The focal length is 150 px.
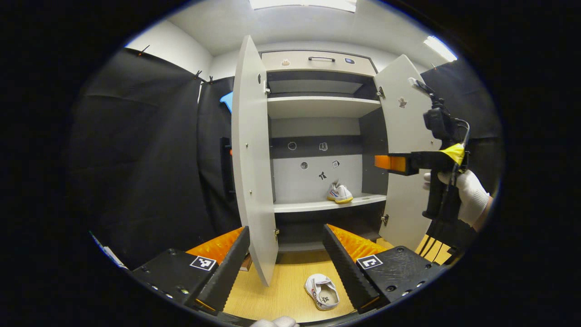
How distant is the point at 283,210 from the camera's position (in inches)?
17.87

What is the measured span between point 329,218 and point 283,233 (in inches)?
10.16

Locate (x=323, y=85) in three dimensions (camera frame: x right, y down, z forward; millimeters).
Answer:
(157, -414, 559)

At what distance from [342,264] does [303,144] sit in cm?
63.0

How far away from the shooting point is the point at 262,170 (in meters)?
0.349

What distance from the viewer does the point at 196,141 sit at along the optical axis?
83.3 cm

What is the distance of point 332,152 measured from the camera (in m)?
0.680

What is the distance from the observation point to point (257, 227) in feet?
0.863

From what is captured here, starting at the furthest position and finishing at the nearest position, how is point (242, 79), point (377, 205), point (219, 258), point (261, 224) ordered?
point (377, 205) → point (261, 224) → point (242, 79) → point (219, 258)

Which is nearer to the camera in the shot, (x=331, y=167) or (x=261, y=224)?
(x=261, y=224)

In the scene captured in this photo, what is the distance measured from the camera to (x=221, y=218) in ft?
2.853

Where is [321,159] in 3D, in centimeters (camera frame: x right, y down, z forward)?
(15.2, -3.1, 68.2)

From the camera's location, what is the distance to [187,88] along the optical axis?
657mm

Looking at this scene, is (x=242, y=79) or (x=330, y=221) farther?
(x=330, y=221)

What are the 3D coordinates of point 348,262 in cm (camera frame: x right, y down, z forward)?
(4.0, 7.5, 7.2)

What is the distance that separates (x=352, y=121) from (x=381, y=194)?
0.432m

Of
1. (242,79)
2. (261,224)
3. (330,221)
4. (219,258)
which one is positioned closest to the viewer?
(219,258)

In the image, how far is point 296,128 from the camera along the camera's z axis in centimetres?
67.2

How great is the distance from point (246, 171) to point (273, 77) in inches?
17.93

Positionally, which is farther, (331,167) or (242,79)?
(331,167)

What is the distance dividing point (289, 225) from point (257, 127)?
0.548 meters

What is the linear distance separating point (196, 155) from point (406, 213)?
1130 millimetres

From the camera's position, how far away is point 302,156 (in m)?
0.680
